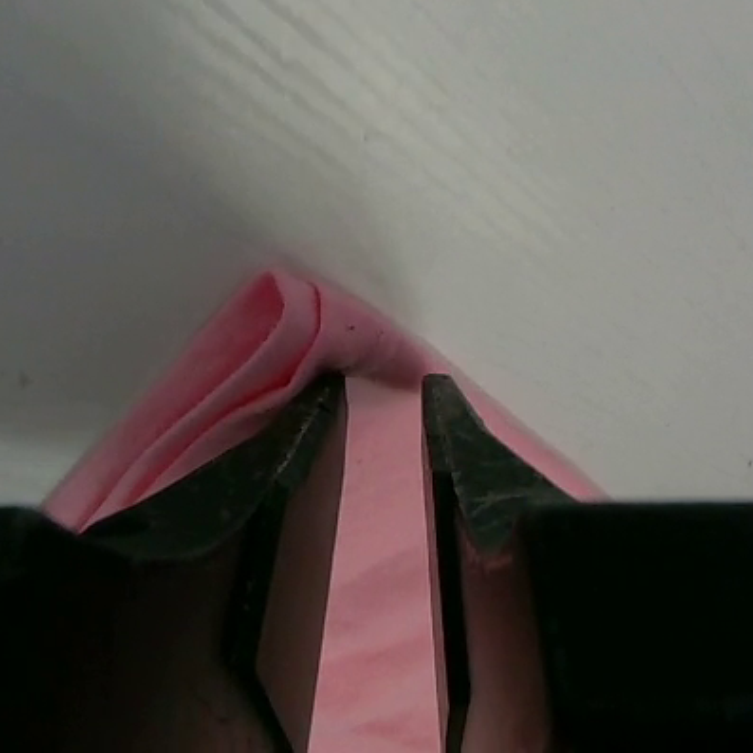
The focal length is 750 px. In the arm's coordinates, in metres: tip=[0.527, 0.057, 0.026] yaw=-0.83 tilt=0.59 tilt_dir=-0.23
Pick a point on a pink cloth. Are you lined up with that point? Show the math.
Pink cloth: at (289, 327)
Spot straight below the gripper: (373, 380)
Error right in the picture ≈ -0.016 m
Error up in the picture ≈ 0.020 m
Picture right, in the arm's axes = (cos(yaw), sin(yaw)) = (cos(-0.83), sin(-0.83)) = (0.675, -0.738)
Picture up, in the arm's axes = (-sin(yaw), cos(yaw)) = (0.738, 0.675)
Move = error right × picture right + error up × picture up = -0.016 × (0.675, -0.738) + 0.020 × (0.738, 0.675) = (0.004, 0.025) m
Target = tip + move = (0.527, 0.057) + (0.004, 0.025) = (0.531, 0.082) m
Distance to move = √(0.004² + 0.025²) = 0.025 m
Lined up (within 0.02 m)? 0.025 ≥ 0.02, so no
